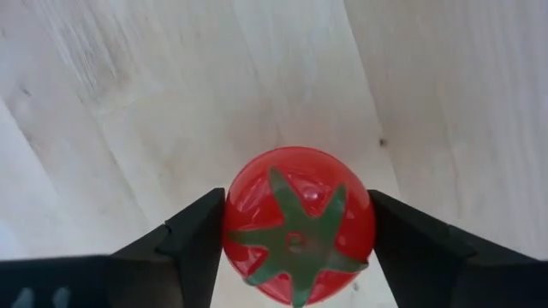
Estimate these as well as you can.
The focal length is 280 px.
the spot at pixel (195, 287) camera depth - 0.072 metres
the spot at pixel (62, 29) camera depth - 0.141 metres
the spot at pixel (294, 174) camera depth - 0.095 metres
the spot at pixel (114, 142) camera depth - 0.155 metres
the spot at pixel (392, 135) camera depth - 0.134 metres
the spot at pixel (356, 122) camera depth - 0.135 metres
